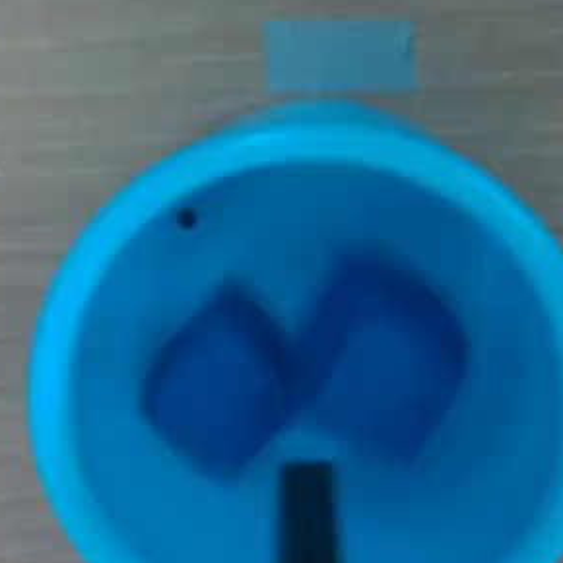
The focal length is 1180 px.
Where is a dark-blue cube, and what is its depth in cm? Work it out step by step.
Location: (218, 397)
Edges: (168, 442), (278, 332)
Span in the image = √((278 − 168)² + (442 − 332)²) = 156 px
True span ≈ 3.3 cm
Depth = focal length × true span / span in the image = 1180 × 3.3 / 156 = 25.0 cm
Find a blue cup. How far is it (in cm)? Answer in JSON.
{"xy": [299, 183], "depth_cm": 26.7}
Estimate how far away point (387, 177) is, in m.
0.27
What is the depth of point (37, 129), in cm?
27.2
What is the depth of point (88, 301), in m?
0.21
